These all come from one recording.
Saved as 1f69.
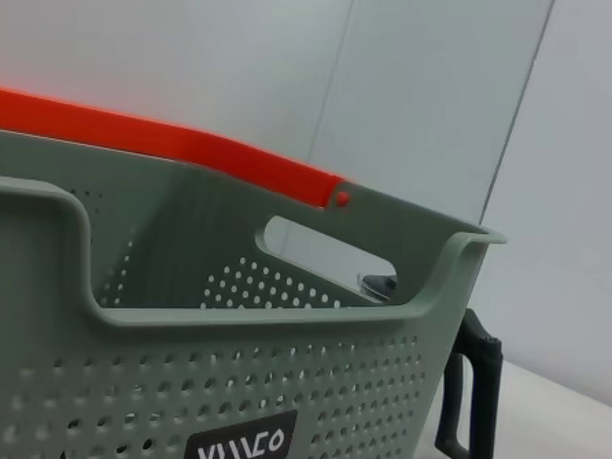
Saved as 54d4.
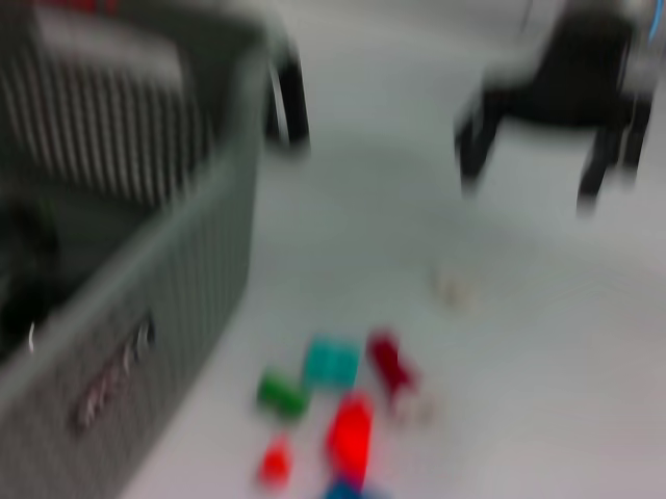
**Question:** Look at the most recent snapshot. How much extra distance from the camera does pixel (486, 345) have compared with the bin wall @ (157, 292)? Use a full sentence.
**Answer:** The depth of pixel (486, 345) exceeds that of the bin wall @ (157, 292) by 5.1 inches.

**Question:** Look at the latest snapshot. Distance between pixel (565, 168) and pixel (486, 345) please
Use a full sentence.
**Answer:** The distance of pixel (565, 168) from pixel (486, 345) is about 8.7 inches.

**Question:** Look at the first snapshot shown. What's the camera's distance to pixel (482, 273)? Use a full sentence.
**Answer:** Pixel (482, 273) has a depth from the camera of 40.7 inches.

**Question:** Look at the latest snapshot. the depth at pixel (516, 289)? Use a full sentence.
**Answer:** The picture puts pixel (516, 289) at a depth of 17.4 inches.

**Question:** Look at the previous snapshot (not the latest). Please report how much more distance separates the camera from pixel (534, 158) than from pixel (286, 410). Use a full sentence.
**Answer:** Seen from the camera, pixel (534, 158) lies further off than pixel (286, 410) by about 26.5 inches.

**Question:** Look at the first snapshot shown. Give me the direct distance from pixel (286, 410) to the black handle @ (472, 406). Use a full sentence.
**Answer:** The distance separating pixel (286, 410) and the black handle @ (472, 406) is roughly 11.5 inches.

